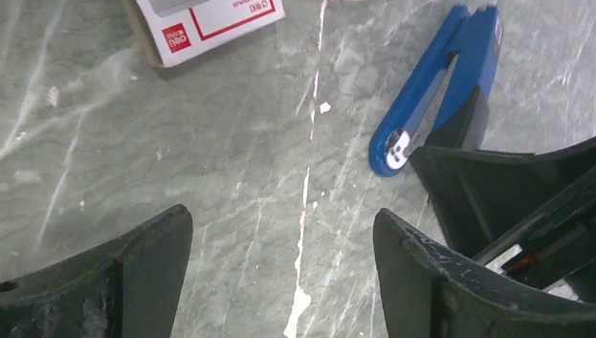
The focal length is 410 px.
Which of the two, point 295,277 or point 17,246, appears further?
point 295,277

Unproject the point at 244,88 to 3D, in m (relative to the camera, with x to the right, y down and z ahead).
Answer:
(-0.028, -0.042, 0.214)

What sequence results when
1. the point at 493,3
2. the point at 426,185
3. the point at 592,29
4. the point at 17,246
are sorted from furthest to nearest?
the point at 592,29 > the point at 493,3 > the point at 426,185 > the point at 17,246

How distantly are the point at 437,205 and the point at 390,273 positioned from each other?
0.424ft

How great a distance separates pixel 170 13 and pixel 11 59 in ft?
0.199

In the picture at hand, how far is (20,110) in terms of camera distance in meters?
0.153

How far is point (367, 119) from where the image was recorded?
279 mm

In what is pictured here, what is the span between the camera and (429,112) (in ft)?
1.036

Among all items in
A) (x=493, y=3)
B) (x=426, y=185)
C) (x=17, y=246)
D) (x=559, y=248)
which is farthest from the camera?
(x=493, y=3)

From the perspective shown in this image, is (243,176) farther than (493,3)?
No

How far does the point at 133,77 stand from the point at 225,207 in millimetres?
80

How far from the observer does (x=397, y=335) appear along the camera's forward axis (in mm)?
114

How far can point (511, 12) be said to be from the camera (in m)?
0.385

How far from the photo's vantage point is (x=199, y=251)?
21.2cm

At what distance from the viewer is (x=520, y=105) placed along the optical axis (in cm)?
42.9

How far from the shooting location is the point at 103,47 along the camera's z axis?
167mm

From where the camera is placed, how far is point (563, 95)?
0.505 meters

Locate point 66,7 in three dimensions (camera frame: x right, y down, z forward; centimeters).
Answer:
(-8.9, -6.2, 15.7)

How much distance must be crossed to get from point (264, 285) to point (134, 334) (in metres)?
0.149

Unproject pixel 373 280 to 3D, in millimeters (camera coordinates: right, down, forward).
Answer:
(57, 84, 312)

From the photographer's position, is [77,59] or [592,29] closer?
[77,59]

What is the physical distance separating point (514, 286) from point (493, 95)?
13.86 inches
